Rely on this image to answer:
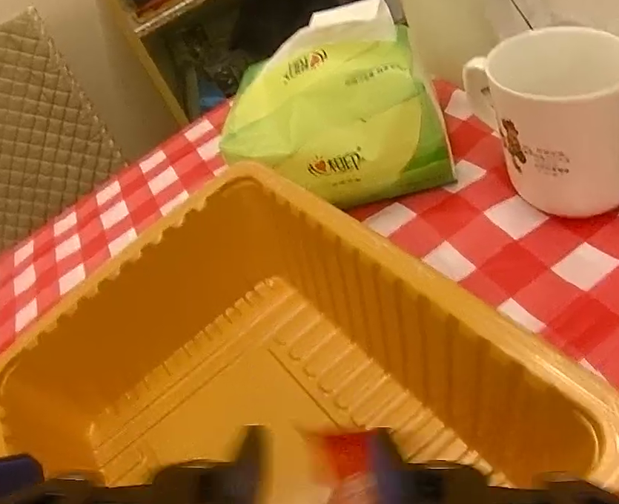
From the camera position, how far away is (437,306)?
0.201 metres

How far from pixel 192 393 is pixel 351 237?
5.35 inches

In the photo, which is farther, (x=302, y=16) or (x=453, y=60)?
(x=302, y=16)

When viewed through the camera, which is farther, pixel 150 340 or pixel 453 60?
pixel 453 60

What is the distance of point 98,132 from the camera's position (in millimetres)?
1064

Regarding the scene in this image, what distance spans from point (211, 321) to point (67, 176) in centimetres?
88.3

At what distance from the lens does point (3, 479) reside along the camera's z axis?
6.99 inches

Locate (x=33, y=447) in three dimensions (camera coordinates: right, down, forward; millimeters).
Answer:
(-150, 102, 258)

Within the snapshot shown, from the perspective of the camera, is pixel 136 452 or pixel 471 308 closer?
pixel 471 308

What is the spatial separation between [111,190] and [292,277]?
296 mm

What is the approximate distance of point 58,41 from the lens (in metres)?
1.113

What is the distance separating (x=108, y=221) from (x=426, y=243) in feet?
1.024

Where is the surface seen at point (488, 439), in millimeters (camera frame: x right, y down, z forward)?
(72, 74, 206)

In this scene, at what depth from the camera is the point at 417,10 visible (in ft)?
1.249

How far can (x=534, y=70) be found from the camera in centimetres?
28.7

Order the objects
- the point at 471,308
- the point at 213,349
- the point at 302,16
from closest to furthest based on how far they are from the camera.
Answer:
1. the point at 471,308
2. the point at 213,349
3. the point at 302,16

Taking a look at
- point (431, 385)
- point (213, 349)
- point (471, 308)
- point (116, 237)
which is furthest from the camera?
point (116, 237)

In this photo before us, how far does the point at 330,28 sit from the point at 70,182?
0.924 m

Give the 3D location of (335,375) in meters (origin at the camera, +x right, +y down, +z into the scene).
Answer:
(0.013, 0.062, 0.277)

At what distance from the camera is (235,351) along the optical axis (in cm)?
31.7

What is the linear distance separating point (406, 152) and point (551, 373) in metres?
0.189

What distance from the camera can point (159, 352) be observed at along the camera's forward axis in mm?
329

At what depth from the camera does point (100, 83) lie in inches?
47.54
